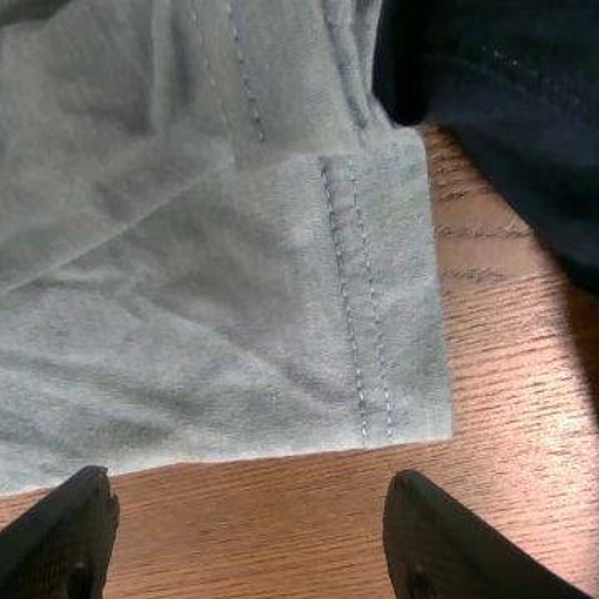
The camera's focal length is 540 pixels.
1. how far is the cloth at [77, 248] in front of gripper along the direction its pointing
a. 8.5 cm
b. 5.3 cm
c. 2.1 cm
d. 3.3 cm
b
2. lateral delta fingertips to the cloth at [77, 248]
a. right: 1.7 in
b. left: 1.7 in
b
